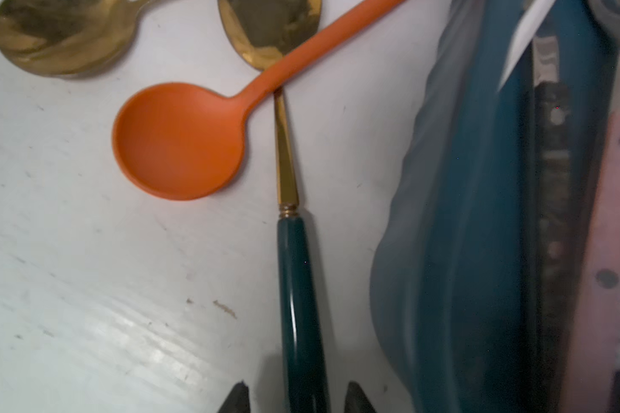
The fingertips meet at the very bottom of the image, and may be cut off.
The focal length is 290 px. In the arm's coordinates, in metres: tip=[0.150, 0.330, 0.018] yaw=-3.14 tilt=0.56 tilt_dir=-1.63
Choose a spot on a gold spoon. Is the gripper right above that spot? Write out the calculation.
Gold spoon: at (63, 28)
Where the gripper would land: (289, 394)
Gap right in the image ≈ -0.089 m
Gap up in the image ≈ 0.126 m
Image right, in the arm's axes = (cos(yaw), sin(yaw)) = (cos(-3.14), sin(-3.14)) = (-1.000, -0.002)
Image up, in the arm's axes = (-sin(yaw), cos(yaw)) = (0.002, -1.000)
Move = gap right × image right + gap up × image up = -0.089 × (-1.000, -0.002) + 0.126 × (0.002, -1.000) = (0.089, -0.126) m
Goal = tip + move = (0.150, 0.330) + (0.089, -0.126) = (0.239, 0.204) m
Distance to move = √(0.089² + (-0.126)²) = 0.154 m
Lined up (within 0.02 m)? 0.154 ≥ 0.02, so no
